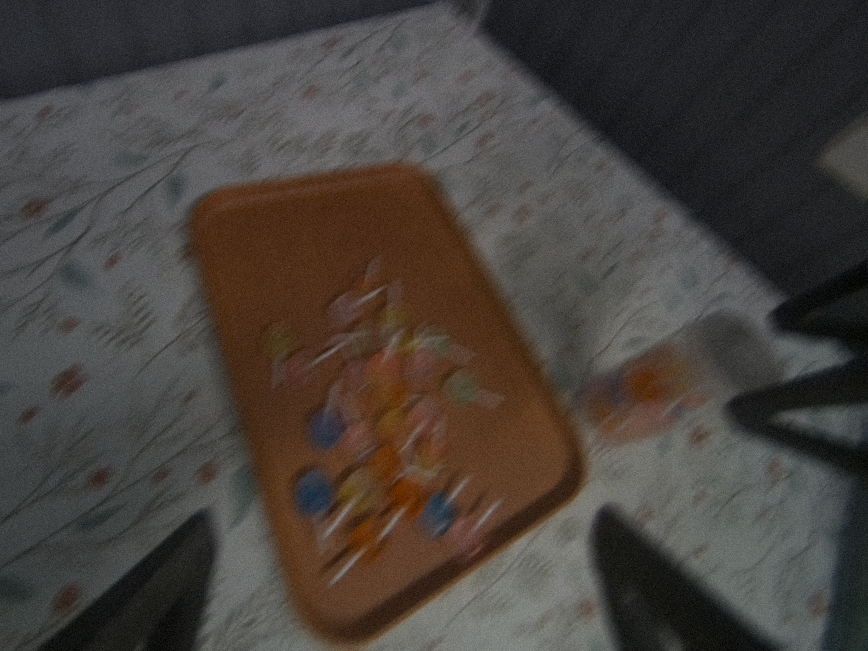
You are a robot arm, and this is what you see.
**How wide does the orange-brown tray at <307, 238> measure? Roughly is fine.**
My estimate is 226 millimeters.

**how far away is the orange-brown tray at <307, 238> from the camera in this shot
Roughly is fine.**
The orange-brown tray at <307, 238> sits about 318 millimeters away.

